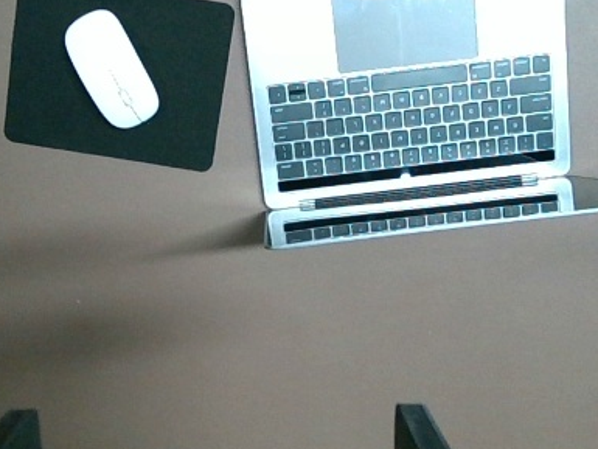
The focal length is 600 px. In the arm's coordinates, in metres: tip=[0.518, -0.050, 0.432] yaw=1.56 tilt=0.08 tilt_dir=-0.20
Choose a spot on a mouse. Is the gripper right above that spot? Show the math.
Mouse: pixel (109, 70)
Where the gripper would land: (254, 183)
Error right in the image: about -0.131 m
Error up in the image: about 0.111 m
Image right, in the arm's axes = (cos(yaw), sin(yaw)) = (cos(1.56), sin(1.56)) = (0.011, 1.000)
Image up, in the arm's axes = (-sin(yaw), cos(yaw)) = (-1.000, 0.011)
Move = error right * image right + error up * image up = -0.131 * (0.011, 1.000) + 0.111 * (-1.000, 0.011) = (-0.112, -0.130) m
Goal = tip + move = (0.518, -0.050) + (-0.112, -0.130) = (0.406, -0.180) m
Distance to move = sqrt((-0.112)^2 + (-0.130)^2) = 0.172 m
Lined up (within 0.02 m)? 0.172 >= 0.02, so no
